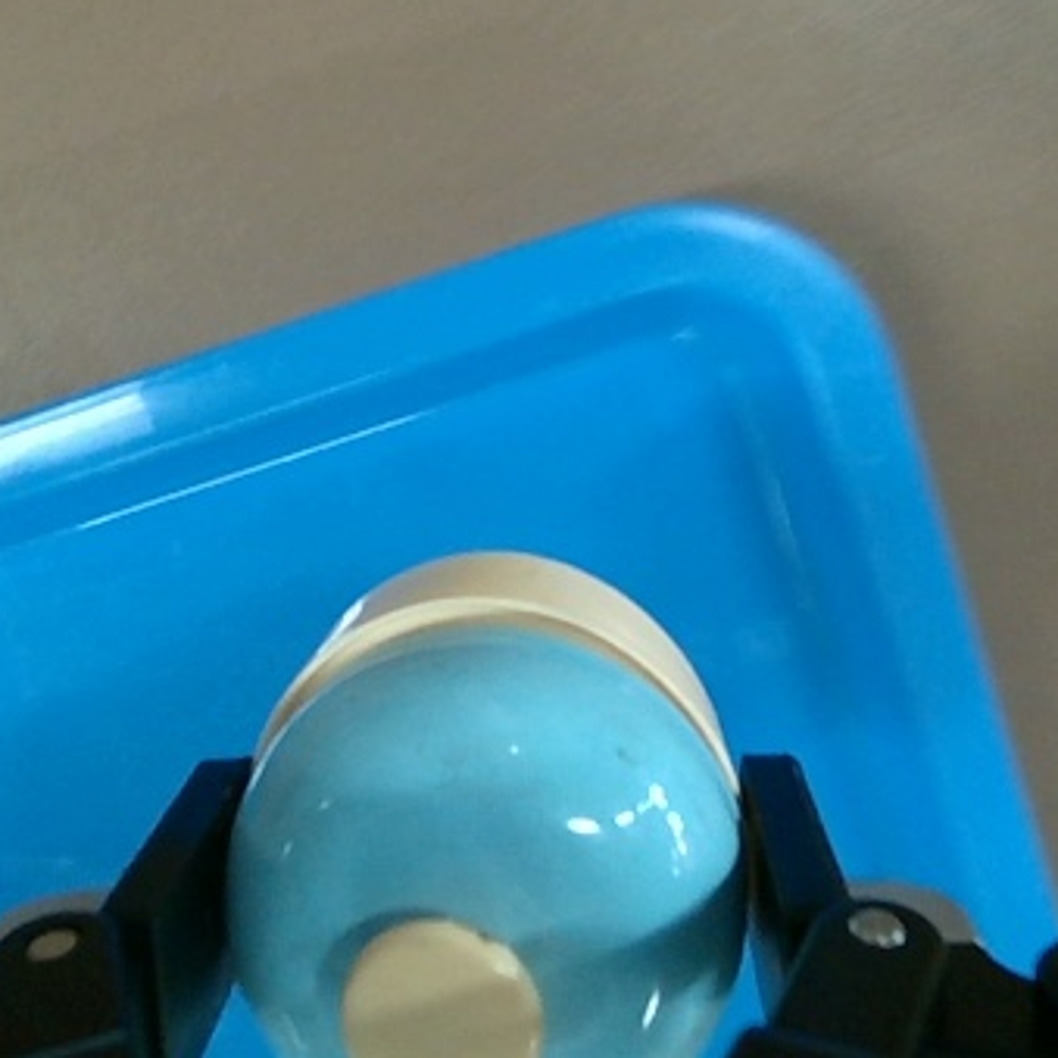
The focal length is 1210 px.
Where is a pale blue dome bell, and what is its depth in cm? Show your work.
Pixel: (491, 847)
Opposite edges: (232, 831), (741, 831)
Span in the image = 741 − 232 = 509 px
Real span ≈ 5.5 cm
Distance = focal length × real span / span in the image = 1210 × 5.5 / 509 = 13.1 cm
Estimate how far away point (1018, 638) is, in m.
0.239
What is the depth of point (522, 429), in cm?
23.3
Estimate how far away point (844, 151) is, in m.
0.228
